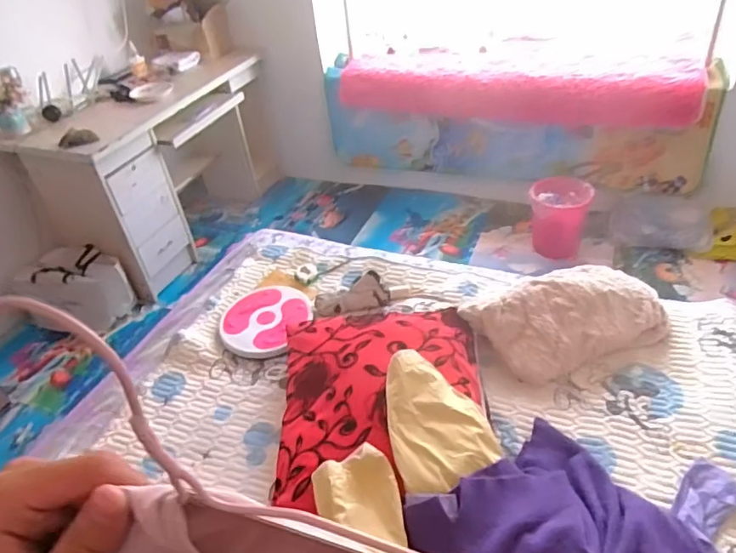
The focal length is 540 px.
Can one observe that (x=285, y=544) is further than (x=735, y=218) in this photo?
No

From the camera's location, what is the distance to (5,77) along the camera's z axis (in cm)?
188.0

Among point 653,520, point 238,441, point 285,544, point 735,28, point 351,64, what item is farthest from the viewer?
point 351,64

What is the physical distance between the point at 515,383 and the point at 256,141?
6.179ft

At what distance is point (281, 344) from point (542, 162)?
63.96 inches

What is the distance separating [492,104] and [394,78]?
44.9 cm

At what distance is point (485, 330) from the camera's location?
1307 mm

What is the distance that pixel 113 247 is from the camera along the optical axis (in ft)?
7.237

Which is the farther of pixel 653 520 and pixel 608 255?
pixel 608 255

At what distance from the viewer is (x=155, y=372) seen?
1.362m

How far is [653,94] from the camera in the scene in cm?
210.3

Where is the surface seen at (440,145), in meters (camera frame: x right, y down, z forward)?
(0.347, -0.624, 2.576)

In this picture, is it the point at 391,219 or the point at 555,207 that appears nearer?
the point at 555,207

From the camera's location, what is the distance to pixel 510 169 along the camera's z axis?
2.539 meters

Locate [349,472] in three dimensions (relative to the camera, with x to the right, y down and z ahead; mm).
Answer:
(-33, 352, 967)

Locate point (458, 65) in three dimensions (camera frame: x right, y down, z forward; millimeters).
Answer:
(410, -956, 2437)

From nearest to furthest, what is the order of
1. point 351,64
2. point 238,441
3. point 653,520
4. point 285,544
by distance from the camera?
1. point 285,544
2. point 653,520
3. point 238,441
4. point 351,64

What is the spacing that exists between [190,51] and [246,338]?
1.615 metres

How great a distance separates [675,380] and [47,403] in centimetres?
195.6

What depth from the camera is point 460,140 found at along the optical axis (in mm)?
2539

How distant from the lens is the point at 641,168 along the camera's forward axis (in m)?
2.229

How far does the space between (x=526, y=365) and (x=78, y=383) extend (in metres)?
1.568

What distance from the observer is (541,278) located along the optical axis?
1.347 metres
